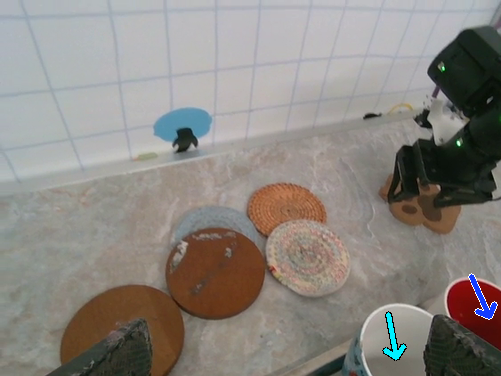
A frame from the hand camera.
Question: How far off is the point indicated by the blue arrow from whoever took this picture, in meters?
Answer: 0.35 m

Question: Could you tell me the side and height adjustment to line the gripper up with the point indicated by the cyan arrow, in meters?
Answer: right: 0.10 m, down: 0.20 m

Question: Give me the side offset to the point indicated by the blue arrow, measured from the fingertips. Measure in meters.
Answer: right: 0.21 m

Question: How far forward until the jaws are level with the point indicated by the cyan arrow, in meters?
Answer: 0.16 m

